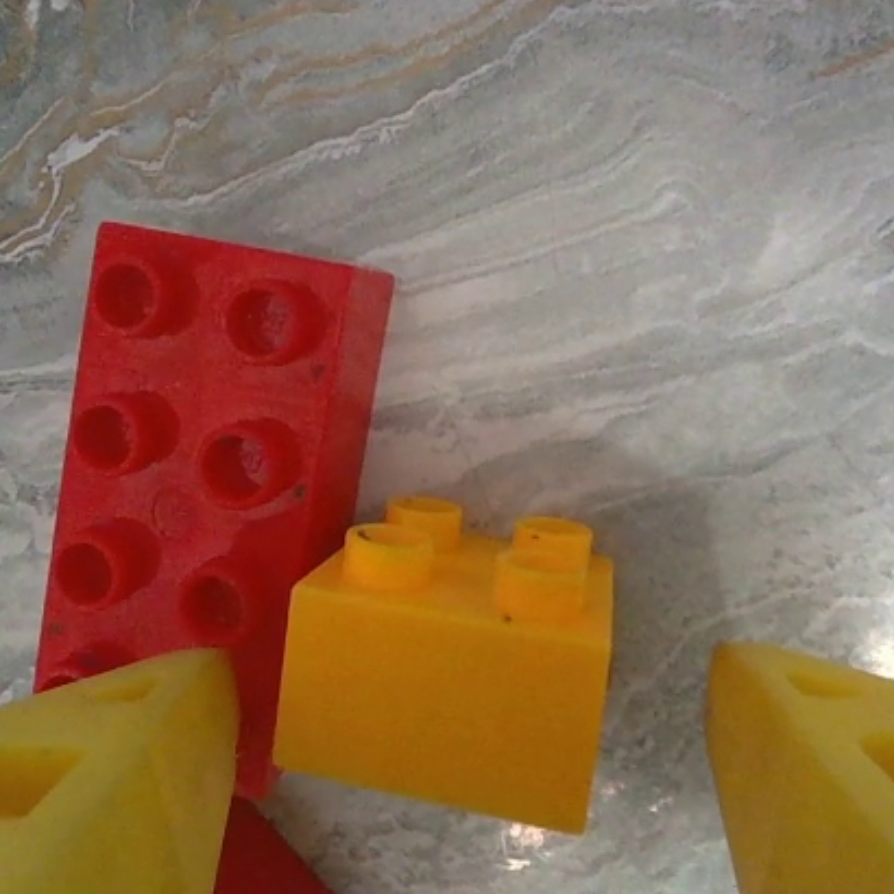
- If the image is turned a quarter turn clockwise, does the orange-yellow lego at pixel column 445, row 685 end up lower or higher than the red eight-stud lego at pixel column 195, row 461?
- Lower
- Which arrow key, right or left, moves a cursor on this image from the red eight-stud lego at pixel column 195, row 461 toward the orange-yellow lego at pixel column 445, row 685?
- Right
